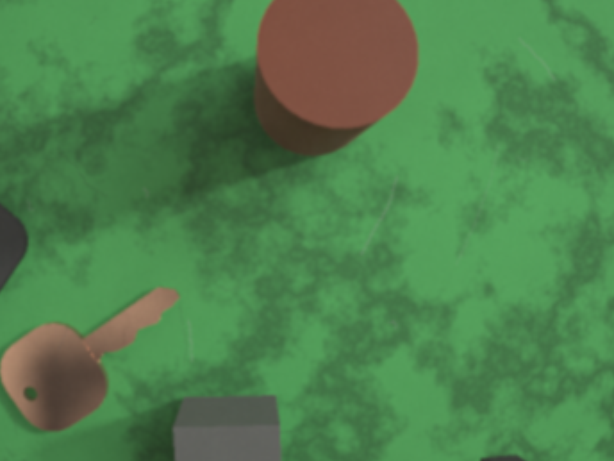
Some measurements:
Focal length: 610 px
### Which sits in front relative to the camera, the cylinder @ (x=331, y=61) or the block @ (x=229, y=458)?
A: the cylinder
B: the block
A

### Can you tell how far the spot at (x=541, y=249) is from the camera?
A: 282 millimeters
B: 157 millimeters
B

### Find the distance between the cylinder @ (x=331, y=61) and the block @ (x=229, y=458).
A: 18 millimeters
B: 85 millimeters
C: 30 millimeters
D: 50 millimeters
B

### What's the distance to the key @ (x=74, y=363) from the camera position?
A: 143 millimeters
B: 93 millimeters
A

